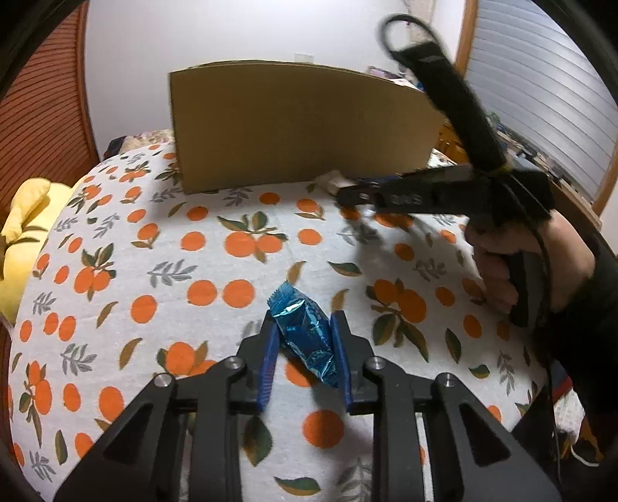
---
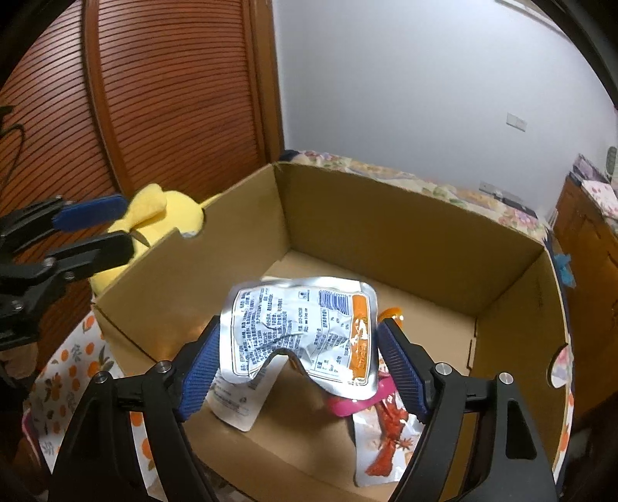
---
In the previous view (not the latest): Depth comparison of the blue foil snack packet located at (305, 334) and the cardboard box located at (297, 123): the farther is the cardboard box.
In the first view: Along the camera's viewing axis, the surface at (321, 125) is 0.196 meters out.
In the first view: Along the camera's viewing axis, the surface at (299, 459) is 0.081 meters out.
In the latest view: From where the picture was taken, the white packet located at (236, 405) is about 0.165 meters away.
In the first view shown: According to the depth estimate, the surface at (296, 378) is 0.111 meters from the camera.
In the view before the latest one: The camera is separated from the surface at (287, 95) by 0.164 meters.
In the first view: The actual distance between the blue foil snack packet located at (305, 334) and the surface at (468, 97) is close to 0.150 meters.
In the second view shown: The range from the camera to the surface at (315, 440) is 0.152 meters.
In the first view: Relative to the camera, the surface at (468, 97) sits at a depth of 0.083 meters.
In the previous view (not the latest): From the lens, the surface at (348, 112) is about 0.191 meters away.
